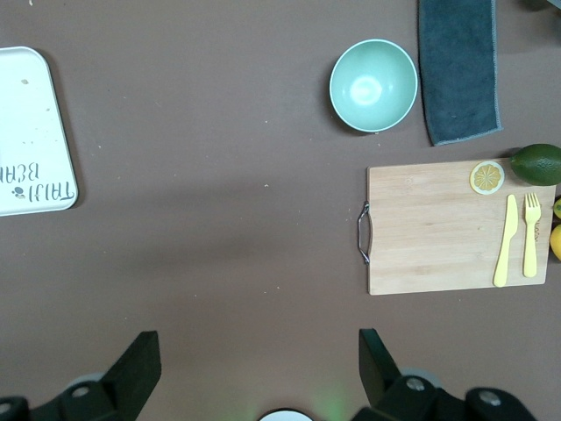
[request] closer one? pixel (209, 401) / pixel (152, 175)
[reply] Pixel (152, 175)
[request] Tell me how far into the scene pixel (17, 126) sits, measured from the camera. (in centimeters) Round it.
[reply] 57 cm
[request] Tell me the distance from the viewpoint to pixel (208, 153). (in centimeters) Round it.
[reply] 58 cm
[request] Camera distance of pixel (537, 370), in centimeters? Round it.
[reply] 68 cm
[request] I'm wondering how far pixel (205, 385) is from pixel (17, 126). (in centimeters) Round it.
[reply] 59 cm
